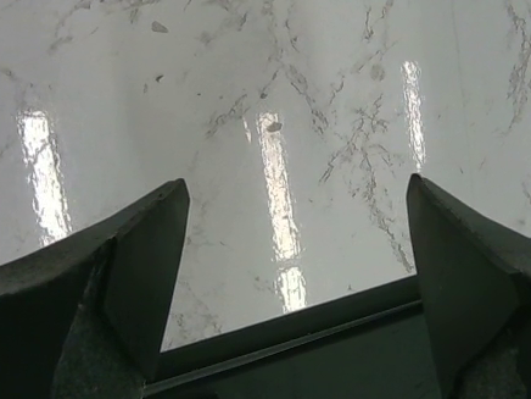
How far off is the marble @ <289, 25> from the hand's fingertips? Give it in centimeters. approximately 21.9 centimeters
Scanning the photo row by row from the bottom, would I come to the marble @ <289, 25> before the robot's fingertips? no
